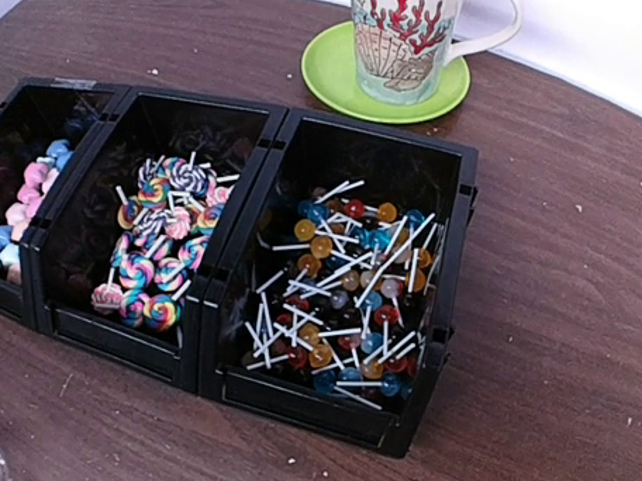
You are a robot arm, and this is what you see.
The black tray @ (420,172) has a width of 11.7 centimeters.
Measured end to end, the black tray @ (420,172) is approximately 18.0 centimeters.
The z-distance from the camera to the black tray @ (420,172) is 29.3 centimeters.
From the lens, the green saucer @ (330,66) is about 41.0 centimeters away.
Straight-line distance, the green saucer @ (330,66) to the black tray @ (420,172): 18.1 centimeters.
